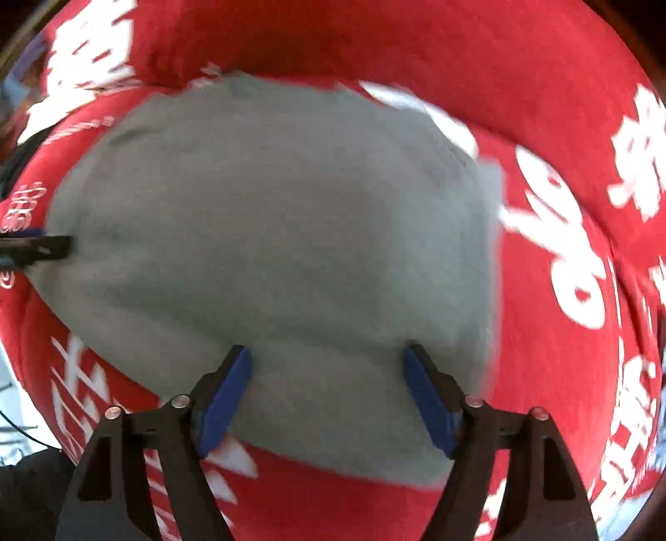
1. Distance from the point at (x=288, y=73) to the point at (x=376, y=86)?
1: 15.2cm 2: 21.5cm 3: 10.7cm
3
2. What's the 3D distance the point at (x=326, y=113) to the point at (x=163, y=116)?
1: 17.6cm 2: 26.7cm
1
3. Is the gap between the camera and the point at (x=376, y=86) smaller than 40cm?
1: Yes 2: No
1
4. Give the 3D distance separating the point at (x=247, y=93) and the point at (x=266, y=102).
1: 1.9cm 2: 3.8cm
2
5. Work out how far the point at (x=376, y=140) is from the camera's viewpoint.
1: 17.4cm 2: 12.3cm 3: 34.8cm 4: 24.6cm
1
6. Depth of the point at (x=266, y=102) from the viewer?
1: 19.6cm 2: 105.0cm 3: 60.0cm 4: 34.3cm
1
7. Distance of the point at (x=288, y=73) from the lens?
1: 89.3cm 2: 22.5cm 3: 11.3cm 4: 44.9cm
2
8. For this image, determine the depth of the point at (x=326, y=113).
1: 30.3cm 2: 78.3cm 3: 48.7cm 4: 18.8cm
4
